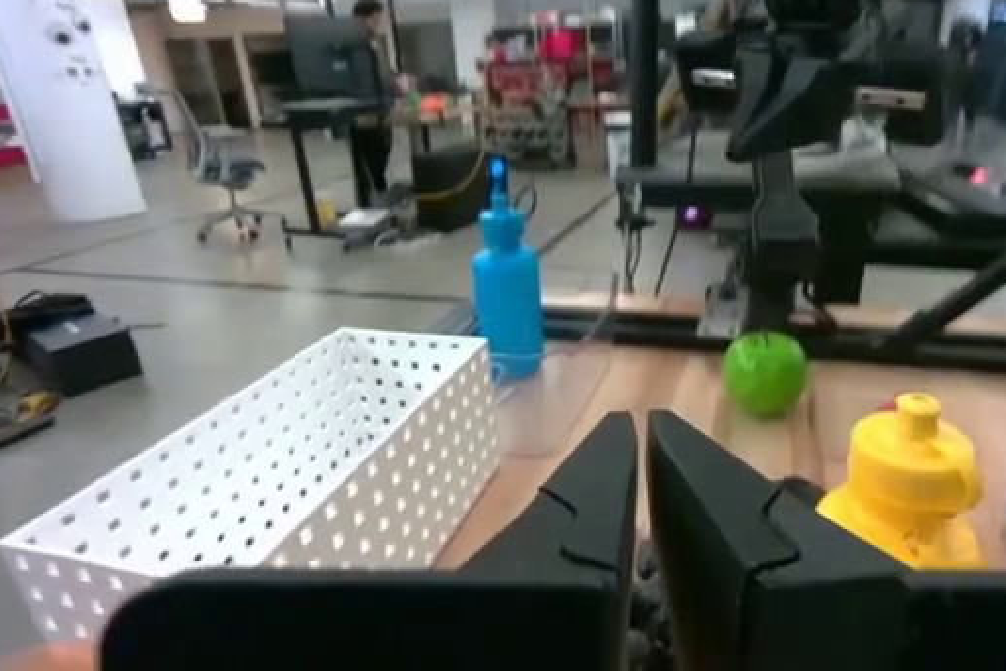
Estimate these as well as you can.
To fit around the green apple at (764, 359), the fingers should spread 7.5 centimeters.
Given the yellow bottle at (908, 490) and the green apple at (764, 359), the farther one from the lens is the green apple.
